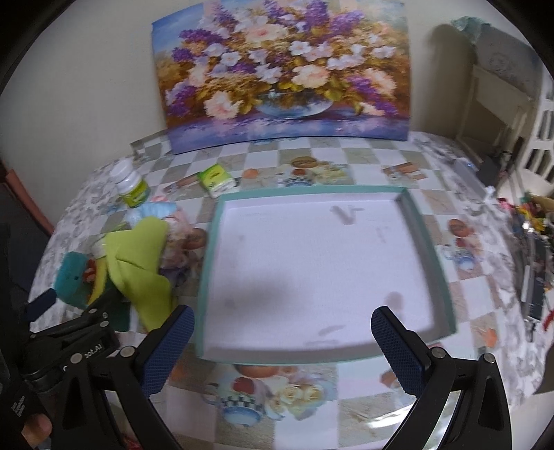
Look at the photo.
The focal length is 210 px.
Prompt: Tell me the distance from the viewpoint to the tray seen at [207, 270].
a. 5.3 inches
b. 2.8 inches
c. 9.8 inches
Response: c

Prompt: In this image, which is closer: pixel [284, 237] or pixel [152, 298]?
a. pixel [152, 298]
b. pixel [284, 237]
Response: a

Prompt: Measure how far pixel [325, 162] and the tray seen at [207, 270] are from each other.
a. 2.6 inches
b. 11.2 inches
c. 5.4 inches
Response: b

Prompt: Compute the depth of pixel [263, 358] in camera coordinates.
a. 8.2 inches
b. 2.0 inches
c. 4.1 inches
Response: a

Prompt: Find the distance between pixel [158, 97] and the camera.
a. 16.6 inches
b. 53.9 inches
c. 36.4 inches
d. 24.6 inches
Response: a

Prompt: Pixel [445, 153] is how far from the camera?
a. 2.2 inches
b. 8.1 inches
c. 4.2 inches
d. 15.4 inches
Response: d

Prompt: In this picture, how far from the camera is pixel [325, 162]?
a. 14.8 inches
b. 70.0 inches
c. 32.2 inches
Response: a

Prompt: Depth estimate for pixel [336, 112], please.
a. 68.7 inches
b. 32.7 inches
c. 15.6 inches
Response: c

